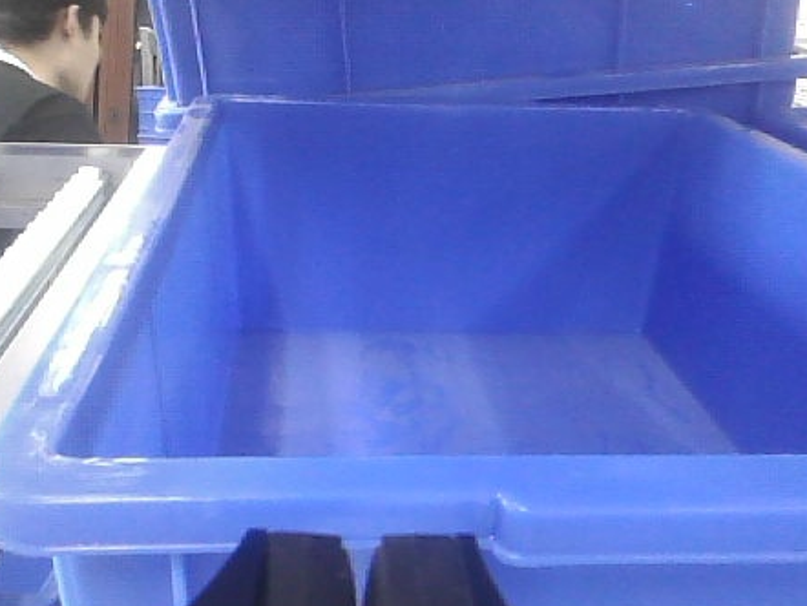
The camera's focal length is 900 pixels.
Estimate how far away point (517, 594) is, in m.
0.213
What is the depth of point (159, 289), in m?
0.345
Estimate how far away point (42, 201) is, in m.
1.074
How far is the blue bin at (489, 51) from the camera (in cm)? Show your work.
Actual size ~ 43.1 cm
Endpoints: (163, 51), (791, 51)
Apparent size = 791 - 163 = 628 px
Distance from the camera = focal length * actual size / apparent size = 900 * 43.1 / 628 = 61.8 cm
